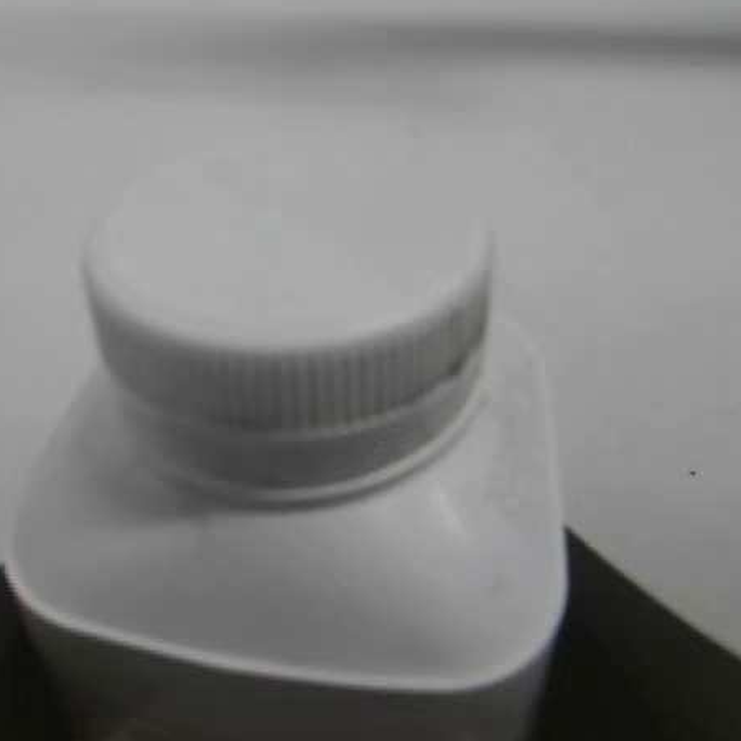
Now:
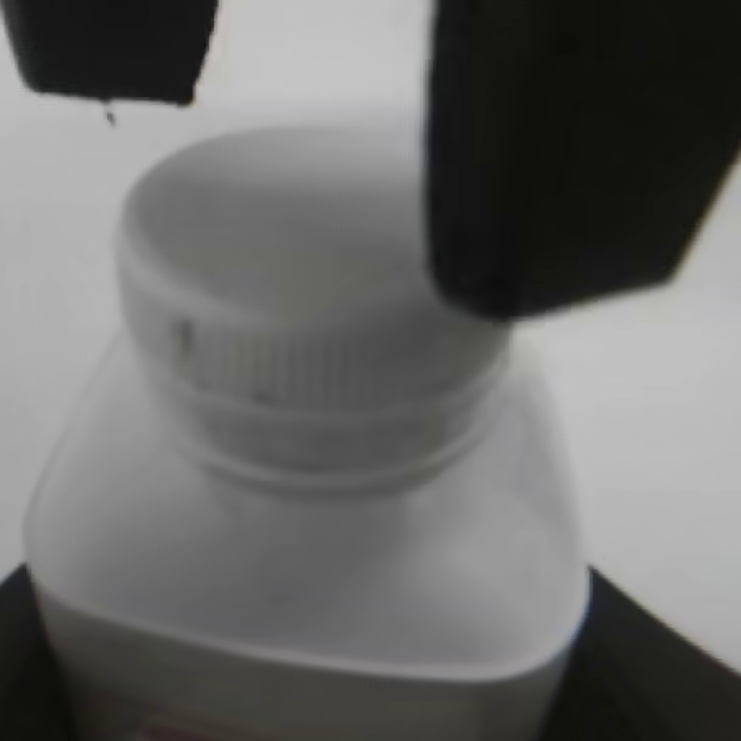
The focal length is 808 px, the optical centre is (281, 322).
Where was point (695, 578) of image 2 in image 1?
out of view
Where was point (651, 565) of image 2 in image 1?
out of view
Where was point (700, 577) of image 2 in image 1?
out of view
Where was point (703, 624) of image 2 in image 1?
out of view
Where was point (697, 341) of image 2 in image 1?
out of view
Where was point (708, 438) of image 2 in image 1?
out of view
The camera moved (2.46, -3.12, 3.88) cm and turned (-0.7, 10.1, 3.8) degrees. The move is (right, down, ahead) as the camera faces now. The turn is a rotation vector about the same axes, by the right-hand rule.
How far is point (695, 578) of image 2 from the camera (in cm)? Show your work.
Match in image 1: out of view, so can't triangulate
Depth by eye: about 16.8 cm
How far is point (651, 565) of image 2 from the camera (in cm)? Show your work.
Match in image 1: out of view, so can't triangulate
Depth by eye: about 17.0 cm
